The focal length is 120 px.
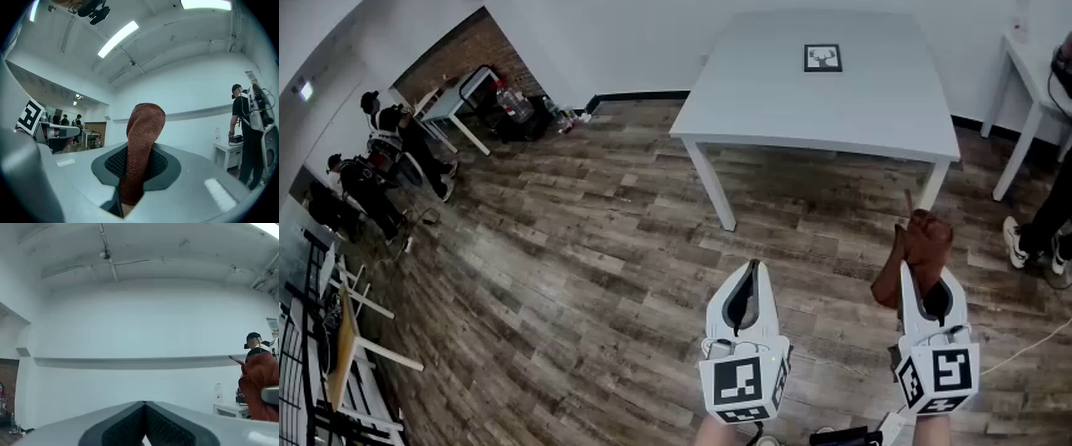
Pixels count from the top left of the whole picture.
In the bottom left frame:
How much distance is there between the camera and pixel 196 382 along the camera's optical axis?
1481 mm

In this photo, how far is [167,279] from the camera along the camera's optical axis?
211.0 cm

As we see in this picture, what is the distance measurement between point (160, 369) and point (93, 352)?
38.81 inches

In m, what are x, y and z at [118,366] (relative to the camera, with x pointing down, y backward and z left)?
(0.474, -1.647, 0.307)

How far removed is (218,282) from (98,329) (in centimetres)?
250.4

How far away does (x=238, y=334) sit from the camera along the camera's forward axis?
1592 millimetres

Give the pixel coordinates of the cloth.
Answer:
[264,371]

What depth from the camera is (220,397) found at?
4.421 ft

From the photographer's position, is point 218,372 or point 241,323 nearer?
point 218,372

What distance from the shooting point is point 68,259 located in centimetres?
181.9

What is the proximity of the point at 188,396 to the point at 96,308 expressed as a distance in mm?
1982

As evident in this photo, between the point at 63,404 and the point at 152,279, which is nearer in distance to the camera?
the point at 63,404

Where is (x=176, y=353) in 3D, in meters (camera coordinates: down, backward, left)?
(0.262, -1.527, -0.506)

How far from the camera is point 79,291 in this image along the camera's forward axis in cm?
212.5

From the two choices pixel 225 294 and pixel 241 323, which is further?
pixel 225 294

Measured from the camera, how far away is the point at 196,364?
1.582 m

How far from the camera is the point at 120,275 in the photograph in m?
2.077

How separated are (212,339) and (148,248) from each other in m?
1.804
